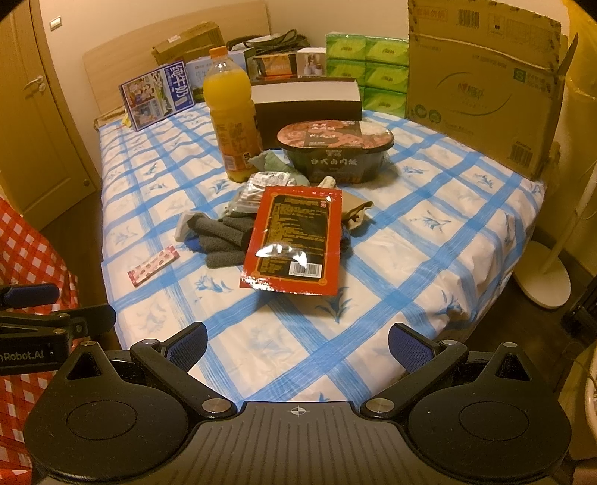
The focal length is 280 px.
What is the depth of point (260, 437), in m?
0.05
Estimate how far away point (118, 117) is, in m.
1.17
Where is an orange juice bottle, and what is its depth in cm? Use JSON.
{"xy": [227, 84], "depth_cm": 40.0}
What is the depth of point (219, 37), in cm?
128.5
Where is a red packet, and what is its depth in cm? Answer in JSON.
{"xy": [293, 254], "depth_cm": 32.7}
